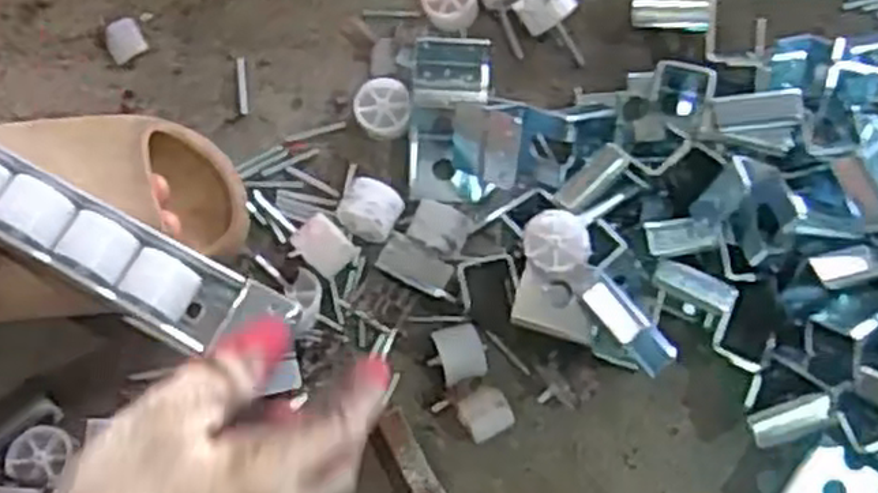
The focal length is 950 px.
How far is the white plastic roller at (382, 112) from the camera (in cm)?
59.7
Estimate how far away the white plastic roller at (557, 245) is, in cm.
53.8
